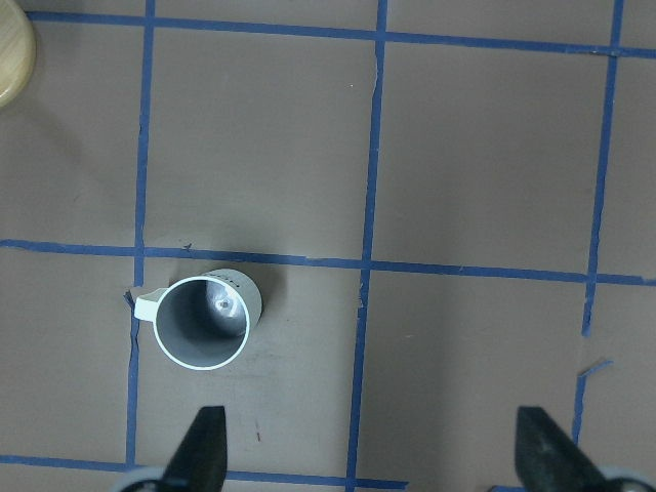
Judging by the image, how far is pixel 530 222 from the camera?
19.75 inches

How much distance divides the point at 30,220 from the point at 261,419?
0.325m

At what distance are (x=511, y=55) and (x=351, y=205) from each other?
8.93 inches

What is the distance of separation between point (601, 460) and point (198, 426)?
1.776 feet

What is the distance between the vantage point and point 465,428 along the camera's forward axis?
0.515 metres

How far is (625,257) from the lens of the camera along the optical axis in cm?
50.4

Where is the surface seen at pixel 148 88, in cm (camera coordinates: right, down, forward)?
(-19.0, -16.5, 49.3)

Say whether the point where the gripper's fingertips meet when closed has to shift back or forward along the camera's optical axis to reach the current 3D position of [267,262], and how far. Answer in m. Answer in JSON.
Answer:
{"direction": "forward", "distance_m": 0.344}

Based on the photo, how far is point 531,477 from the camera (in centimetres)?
13.5

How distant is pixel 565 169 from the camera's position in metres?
0.498

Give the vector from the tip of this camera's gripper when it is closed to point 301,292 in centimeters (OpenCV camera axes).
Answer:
(-4.3, -1.0, 34.6)

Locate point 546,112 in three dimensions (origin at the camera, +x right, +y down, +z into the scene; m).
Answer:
(0.225, -0.141, 0.495)

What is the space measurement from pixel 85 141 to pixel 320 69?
256 mm

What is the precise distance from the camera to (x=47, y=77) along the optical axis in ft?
1.616

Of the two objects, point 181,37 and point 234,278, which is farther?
point 181,37

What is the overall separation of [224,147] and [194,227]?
90 millimetres

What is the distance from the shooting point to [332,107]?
1.623 feet

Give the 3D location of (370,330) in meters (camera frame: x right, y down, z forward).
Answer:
(0.043, 0.088, 0.508)

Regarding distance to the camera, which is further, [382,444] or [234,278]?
[382,444]

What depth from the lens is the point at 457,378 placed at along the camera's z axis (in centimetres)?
51.1

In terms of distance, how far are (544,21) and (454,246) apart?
250mm

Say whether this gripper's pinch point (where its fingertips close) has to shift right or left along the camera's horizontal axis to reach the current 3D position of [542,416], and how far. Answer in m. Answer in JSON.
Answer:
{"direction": "right", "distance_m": 0.048}

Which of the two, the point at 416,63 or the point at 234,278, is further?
the point at 416,63

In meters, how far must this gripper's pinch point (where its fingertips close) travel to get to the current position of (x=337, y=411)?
0.373

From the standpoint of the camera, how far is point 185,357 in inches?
16.72
